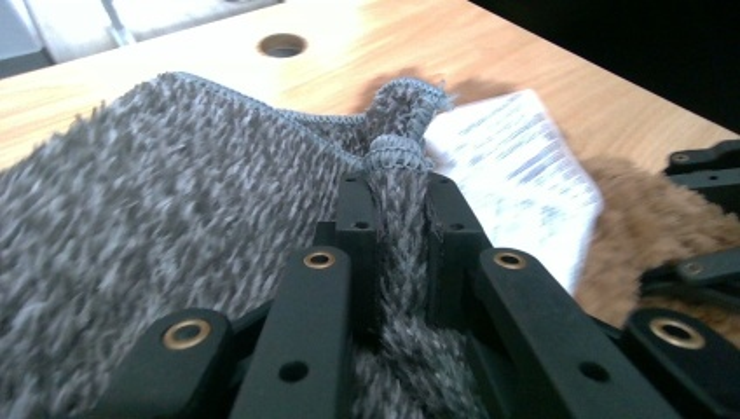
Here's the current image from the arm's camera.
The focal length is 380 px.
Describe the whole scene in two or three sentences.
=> A black gripper is pinching a fold of fuzzy grey fabric above a light wooden surface. A white tag with printed lines sits beside the fold, and fluffy brown material lies to the right. Part of another black gripper or tool reaches in from the right edge.
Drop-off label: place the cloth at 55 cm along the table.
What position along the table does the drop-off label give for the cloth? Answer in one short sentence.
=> The label gives 55 cm.
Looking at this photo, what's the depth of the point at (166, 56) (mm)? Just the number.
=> 368
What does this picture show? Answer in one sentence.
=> It shows a close-up of black gripper fingers holding a piece of fuzzy grey cloth over a wooden table.
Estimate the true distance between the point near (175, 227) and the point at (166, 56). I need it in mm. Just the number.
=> 326
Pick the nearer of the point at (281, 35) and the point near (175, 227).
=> point near (175, 227)
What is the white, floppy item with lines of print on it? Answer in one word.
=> Tag
